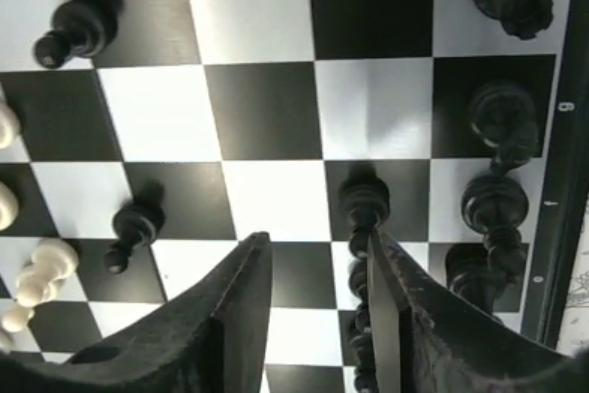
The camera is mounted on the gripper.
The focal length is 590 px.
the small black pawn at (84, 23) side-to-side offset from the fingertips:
left by 60 millimetres
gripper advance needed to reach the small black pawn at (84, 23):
47 millimetres
